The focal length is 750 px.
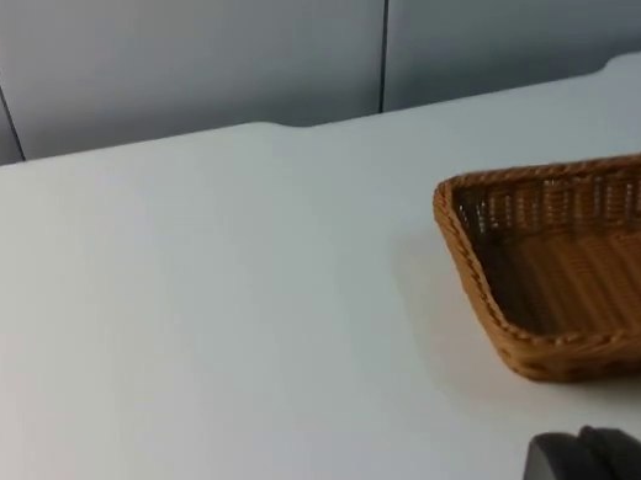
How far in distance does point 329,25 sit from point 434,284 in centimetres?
32.9

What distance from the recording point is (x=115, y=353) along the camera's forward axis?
21.80 inches

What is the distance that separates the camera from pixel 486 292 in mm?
515

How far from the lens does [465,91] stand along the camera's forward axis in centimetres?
89.9

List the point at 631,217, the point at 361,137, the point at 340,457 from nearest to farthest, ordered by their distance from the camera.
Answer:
1. the point at 340,457
2. the point at 631,217
3. the point at 361,137

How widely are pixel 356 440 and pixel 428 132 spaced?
0.40 metres

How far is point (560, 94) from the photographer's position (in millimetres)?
848

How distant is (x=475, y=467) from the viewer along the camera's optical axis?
1.561 ft

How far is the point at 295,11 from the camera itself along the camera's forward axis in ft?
2.55

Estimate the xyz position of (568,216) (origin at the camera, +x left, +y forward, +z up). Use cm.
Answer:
(-20.2, 62.7, 1.9)

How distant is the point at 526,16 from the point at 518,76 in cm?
7.5

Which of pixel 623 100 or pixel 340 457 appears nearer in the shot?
pixel 340 457

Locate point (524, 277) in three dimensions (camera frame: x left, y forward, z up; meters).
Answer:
(-0.159, 0.597, -0.030)

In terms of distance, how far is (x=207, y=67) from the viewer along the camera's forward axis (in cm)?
78.8

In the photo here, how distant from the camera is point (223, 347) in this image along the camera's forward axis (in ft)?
1.83

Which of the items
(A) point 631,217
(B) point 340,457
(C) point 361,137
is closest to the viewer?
(B) point 340,457

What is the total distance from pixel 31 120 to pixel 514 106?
507mm

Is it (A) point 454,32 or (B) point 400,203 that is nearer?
(B) point 400,203

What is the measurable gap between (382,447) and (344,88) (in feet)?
1.55

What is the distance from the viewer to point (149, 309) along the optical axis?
1.936 ft

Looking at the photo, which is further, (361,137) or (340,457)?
(361,137)

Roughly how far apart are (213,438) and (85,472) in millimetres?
83

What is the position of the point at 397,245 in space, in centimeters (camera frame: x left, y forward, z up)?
(-6.6, 64.8, -0.5)
